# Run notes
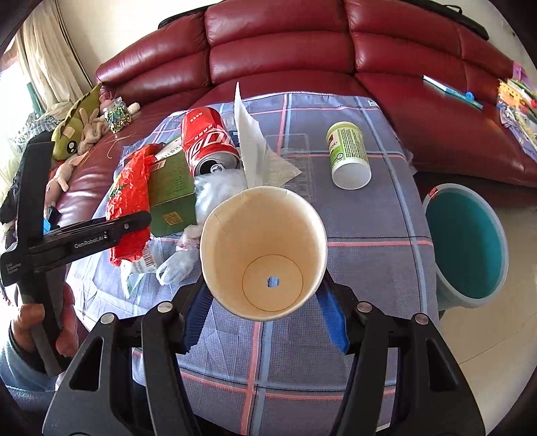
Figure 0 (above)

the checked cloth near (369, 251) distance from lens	19.9 cm.
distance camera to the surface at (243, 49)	74.7 cm.
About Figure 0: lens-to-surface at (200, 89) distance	85.5 cm.
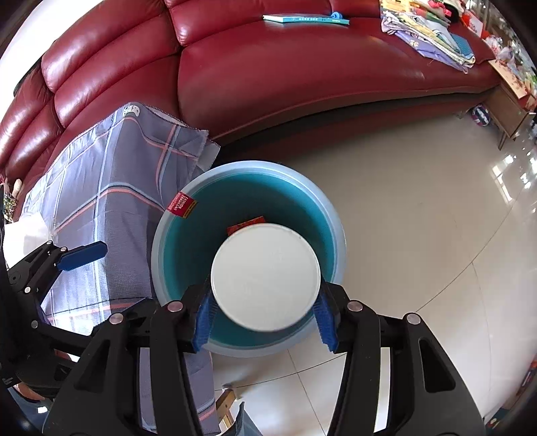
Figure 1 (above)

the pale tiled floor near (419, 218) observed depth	59.7 cm.
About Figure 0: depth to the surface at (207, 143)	19.9 cm.
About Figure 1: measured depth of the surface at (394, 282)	54.3 cm.
